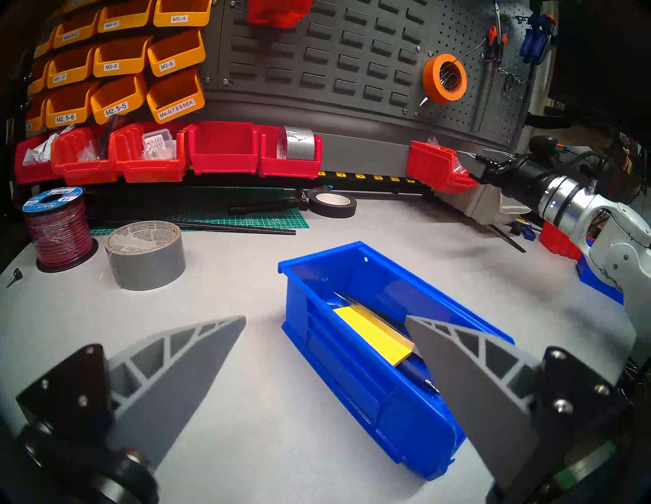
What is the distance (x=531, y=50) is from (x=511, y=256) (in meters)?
0.598

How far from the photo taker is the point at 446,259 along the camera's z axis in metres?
0.443

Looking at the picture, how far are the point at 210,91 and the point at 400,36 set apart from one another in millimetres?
436

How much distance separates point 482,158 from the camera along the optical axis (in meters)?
0.360

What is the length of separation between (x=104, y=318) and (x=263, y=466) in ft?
0.696

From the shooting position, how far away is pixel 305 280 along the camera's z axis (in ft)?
0.793

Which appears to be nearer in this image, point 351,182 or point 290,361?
point 290,361

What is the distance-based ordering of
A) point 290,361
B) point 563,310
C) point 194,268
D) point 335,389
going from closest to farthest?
point 335,389 < point 290,361 < point 194,268 < point 563,310

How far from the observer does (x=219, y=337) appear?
8.9 cm

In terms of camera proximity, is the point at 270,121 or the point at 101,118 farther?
the point at 270,121

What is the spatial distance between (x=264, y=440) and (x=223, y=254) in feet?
0.831

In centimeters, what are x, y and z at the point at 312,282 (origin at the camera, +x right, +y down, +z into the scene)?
(-1.2, 2.9, 24.9)

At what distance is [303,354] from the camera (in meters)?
0.225

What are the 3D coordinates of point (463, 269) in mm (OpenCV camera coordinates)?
(241, 29, 415)

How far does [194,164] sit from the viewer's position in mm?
354

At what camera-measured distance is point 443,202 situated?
78.3 centimetres

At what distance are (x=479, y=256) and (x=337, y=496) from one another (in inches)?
18.79

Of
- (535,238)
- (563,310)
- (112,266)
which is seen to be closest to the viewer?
(112,266)

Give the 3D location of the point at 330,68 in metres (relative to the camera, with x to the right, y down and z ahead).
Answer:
(0.012, -0.393, 0.483)

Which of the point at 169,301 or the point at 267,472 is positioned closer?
the point at 267,472

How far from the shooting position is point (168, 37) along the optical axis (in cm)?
34.2

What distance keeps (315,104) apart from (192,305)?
480 millimetres

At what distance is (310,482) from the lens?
0.138 m
